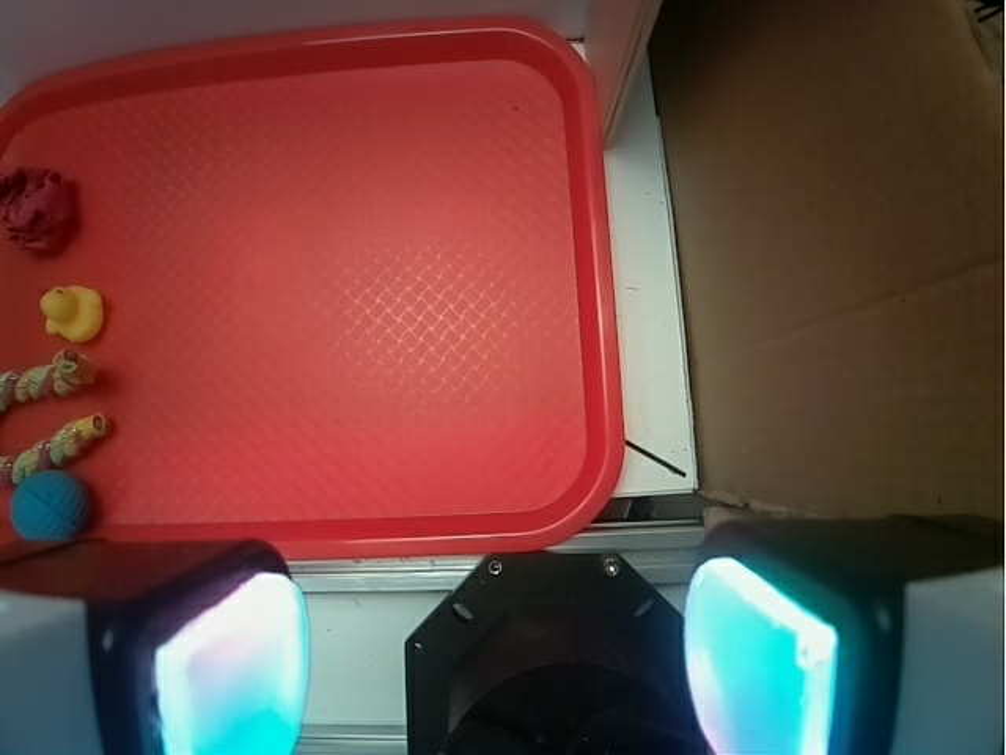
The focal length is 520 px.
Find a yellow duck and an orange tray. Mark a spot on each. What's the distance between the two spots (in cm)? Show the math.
Yellow duck: pixel (71, 307), depth ≈ 28.1 cm
Orange tray: pixel (340, 243), depth ≈ 30.6 cm
Gap in the image plane ≈ 15.6 cm
Depth gap = 30.6 − 28.1 = 2.5 cm
Straight-line distance = √(gap in the image plane² + depth gap²) = √(15.6² + 2.5²) = 15.8 cm
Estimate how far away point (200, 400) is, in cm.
29.7
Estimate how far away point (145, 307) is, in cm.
30.2
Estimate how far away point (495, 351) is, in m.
0.298
